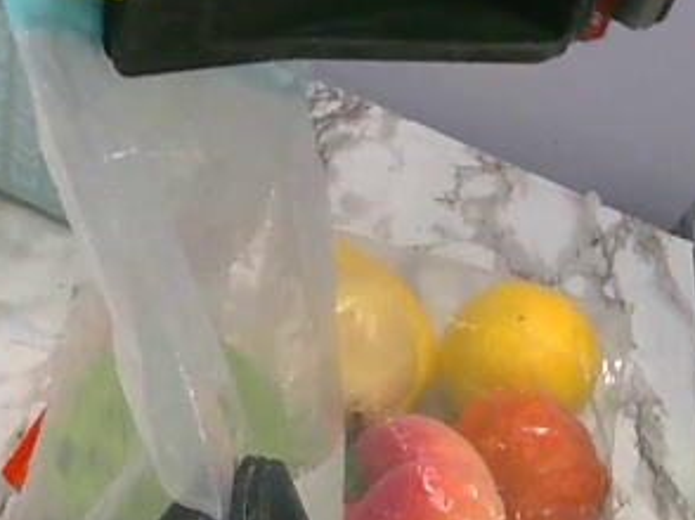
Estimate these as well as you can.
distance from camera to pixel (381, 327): 43.4cm.
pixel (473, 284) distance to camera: 59.7cm.
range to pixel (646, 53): 70.5cm.
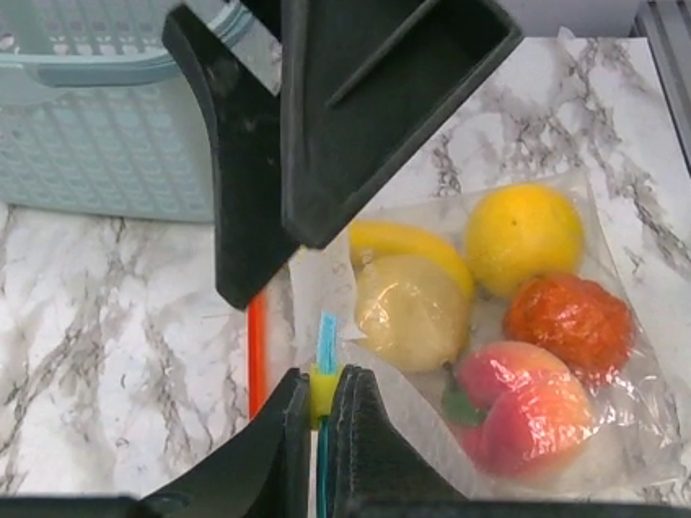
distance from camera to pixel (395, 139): 16.6cm.
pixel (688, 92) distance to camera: 59.8cm.
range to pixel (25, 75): 39.9cm.
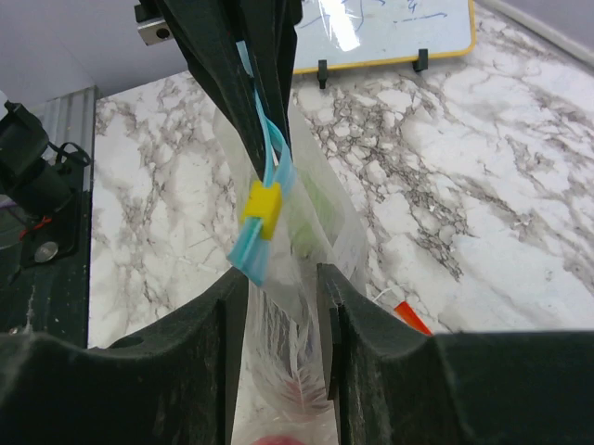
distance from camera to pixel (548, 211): 38.4cm.
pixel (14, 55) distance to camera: 60.6cm.
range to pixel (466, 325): 33.0cm.
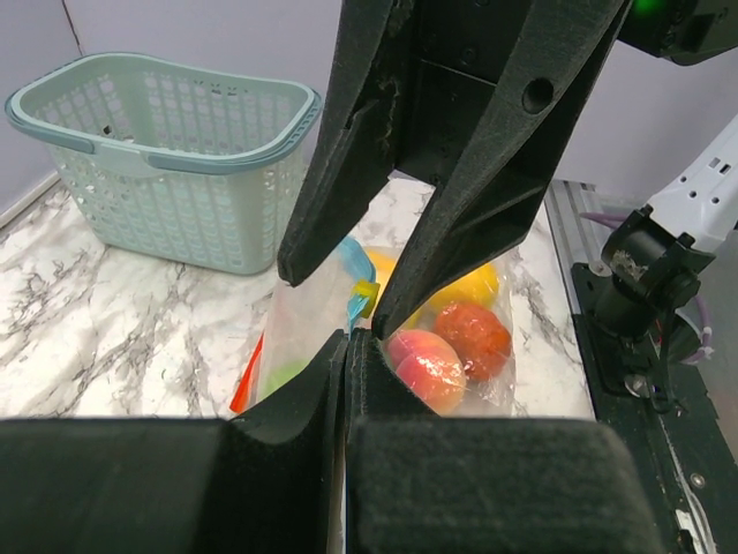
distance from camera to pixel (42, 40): 61.9cm.
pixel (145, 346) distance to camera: 45.8cm.
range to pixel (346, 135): 14.1cm.
